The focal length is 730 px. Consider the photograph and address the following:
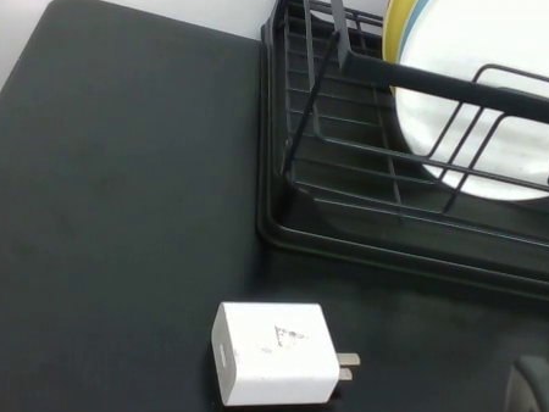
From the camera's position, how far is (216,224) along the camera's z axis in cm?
46.2

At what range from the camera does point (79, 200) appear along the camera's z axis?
1.464ft

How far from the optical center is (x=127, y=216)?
1.463 ft

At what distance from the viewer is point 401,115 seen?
0.520 meters

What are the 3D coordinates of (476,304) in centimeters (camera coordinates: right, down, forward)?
(12.6, 6.1, 45.8)

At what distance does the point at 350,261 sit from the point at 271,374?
0.453 ft

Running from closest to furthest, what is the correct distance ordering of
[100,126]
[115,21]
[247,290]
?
1. [247,290]
2. [100,126]
3. [115,21]

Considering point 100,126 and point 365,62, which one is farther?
point 100,126

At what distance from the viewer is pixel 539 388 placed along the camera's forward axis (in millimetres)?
97

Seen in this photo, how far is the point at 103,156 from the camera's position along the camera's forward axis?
485mm

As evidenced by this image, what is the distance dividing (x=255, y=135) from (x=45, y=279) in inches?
8.51

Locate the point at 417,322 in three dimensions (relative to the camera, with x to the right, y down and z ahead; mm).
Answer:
(85, 69, 436)

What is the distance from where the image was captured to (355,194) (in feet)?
1.611

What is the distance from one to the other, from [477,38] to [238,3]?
0.891 feet

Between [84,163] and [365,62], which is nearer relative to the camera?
[365,62]

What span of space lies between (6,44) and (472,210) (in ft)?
1.566

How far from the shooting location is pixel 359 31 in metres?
0.696

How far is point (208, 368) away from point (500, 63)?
0.292m

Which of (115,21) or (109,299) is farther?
(115,21)

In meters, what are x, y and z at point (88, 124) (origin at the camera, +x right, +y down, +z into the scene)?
(-0.127, -0.056, 0.509)

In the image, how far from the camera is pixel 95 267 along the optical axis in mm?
407

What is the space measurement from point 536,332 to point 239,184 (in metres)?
0.211

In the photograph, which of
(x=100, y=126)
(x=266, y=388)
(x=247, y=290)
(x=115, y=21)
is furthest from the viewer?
(x=115, y=21)
